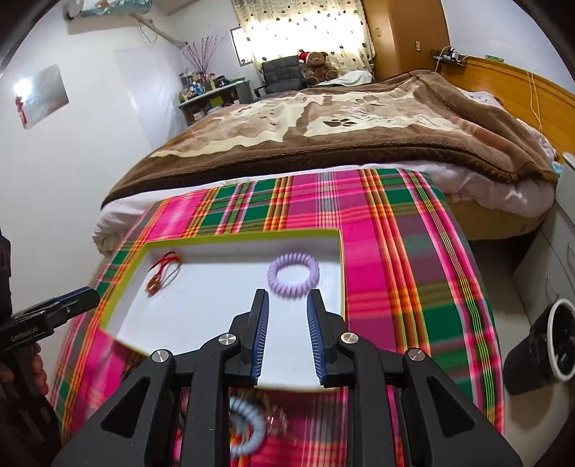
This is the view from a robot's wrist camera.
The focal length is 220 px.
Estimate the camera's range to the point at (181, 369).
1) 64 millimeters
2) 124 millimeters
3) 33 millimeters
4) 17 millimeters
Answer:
1
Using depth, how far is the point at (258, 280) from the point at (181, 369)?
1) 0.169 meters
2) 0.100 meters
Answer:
1
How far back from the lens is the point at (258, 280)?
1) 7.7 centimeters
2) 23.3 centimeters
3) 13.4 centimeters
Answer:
2
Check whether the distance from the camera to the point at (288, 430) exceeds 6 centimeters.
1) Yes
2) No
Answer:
1
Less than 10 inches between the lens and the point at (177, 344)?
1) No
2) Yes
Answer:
2
